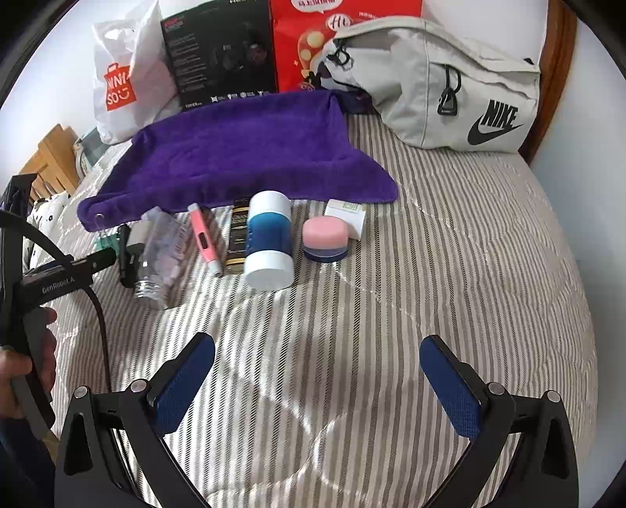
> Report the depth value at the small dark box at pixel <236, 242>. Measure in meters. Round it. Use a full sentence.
From the viewpoint of this photo, the small dark box at pixel <236, 242> is 0.19 m away.
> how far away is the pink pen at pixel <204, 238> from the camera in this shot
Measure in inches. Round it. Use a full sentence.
In camera coordinates, the pink pen at pixel <204, 238> has a depth of 8 in.
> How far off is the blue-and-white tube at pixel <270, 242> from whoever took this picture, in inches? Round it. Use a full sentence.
The estimated depth of the blue-and-white tube at pixel <270, 242> from the camera is 7 in.
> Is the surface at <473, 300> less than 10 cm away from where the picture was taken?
no
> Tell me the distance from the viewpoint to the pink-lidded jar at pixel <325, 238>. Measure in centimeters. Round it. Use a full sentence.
The distance from the camera to the pink-lidded jar at pixel <325, 238> is 17 cm.
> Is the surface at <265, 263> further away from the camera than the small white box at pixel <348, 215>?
no
